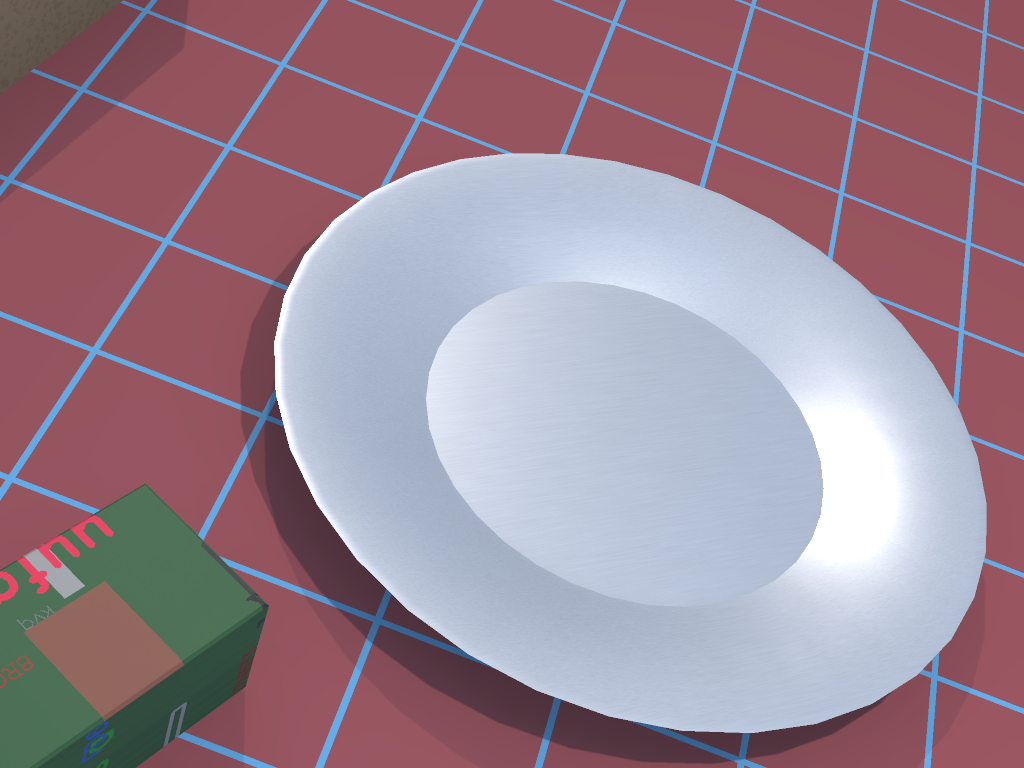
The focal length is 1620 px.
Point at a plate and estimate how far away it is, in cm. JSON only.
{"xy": [630, 443], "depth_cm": 48.8}
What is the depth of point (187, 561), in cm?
37.7
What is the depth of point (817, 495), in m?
0.49
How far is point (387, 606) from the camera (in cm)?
43.0
